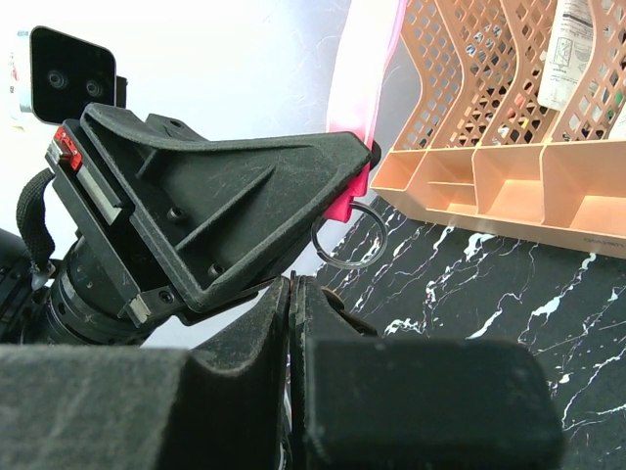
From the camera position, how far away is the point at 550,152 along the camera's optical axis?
0.354 meters

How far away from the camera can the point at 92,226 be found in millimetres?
152

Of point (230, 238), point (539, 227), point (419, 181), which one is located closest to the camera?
point (230, 238)

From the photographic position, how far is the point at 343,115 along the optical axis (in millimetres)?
139

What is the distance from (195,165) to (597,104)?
40.9 cm

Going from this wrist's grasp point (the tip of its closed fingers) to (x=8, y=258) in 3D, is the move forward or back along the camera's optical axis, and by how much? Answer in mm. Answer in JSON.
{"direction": "forward", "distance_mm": 30}

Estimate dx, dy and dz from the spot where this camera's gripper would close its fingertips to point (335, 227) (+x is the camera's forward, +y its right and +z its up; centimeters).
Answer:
(58.6, 5.1, 3.8)

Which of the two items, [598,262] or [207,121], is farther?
[207,121]

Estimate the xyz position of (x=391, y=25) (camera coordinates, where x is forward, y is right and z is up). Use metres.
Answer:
(0.134, 0.027, 0.074)

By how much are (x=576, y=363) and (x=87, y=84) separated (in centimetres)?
40.9

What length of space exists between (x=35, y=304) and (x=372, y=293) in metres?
0.451

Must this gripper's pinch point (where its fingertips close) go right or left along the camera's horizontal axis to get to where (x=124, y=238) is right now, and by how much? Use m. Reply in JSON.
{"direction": "left", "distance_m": 0.069}

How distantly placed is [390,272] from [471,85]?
10.98 inches

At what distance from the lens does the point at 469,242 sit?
48.3 cm

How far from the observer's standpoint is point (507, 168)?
0.429m

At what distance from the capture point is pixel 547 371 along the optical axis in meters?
0.033

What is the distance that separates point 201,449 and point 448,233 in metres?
0.519

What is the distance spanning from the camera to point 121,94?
0.213 metres

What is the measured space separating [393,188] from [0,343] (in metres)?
0.477

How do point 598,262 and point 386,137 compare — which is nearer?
point 598,262

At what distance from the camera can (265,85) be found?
60.8cm

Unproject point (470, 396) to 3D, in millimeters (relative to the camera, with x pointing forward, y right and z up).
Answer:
(31, 13, -13)

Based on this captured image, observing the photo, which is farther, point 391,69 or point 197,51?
point 391,69

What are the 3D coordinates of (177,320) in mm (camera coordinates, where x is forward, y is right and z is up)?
(756, -268, -161)

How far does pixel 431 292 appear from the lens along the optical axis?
49.1cm

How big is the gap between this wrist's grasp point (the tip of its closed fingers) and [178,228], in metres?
0.051

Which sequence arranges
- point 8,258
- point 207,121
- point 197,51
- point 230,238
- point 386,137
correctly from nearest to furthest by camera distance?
point 230,238
point 8,258
point 197,51
point 207,121
point 386,137
